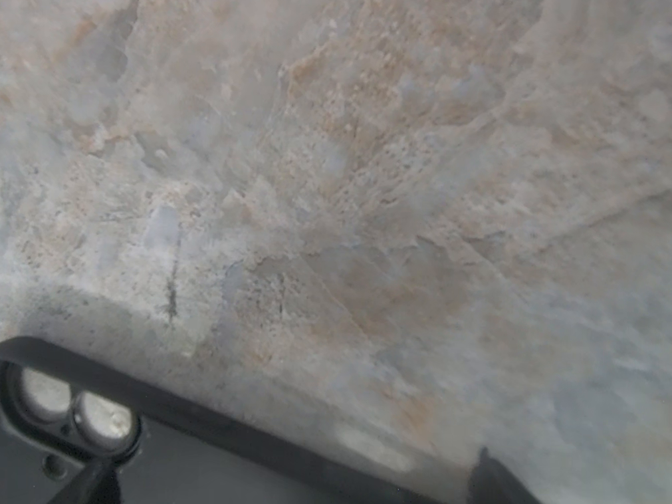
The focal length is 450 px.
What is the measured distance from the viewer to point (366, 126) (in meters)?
0.098

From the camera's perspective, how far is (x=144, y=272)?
0.107 meters

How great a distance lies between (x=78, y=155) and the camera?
10.4cm

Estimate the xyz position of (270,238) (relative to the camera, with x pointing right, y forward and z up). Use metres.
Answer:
(-0.016, 0.103, 0.003)

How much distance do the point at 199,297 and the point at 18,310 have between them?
0.051m

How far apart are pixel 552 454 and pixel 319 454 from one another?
0.171 ft

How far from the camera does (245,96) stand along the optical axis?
0.323ft

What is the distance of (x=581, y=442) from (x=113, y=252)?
0.115 meters

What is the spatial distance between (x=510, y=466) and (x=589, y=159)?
65 millimetres

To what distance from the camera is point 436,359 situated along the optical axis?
0.343 ft

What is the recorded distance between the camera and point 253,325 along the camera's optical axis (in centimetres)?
10.7

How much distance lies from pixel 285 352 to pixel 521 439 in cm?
5.6

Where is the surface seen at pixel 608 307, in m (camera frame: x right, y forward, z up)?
(0.056, 0.100, -0.011)

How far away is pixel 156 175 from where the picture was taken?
10.3 cm

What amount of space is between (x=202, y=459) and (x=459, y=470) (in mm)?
62

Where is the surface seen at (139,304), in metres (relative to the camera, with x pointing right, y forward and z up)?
(-0.050, 0.109, -0.012)

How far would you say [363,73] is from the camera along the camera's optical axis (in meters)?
0.096

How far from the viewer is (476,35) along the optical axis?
9.3 cm
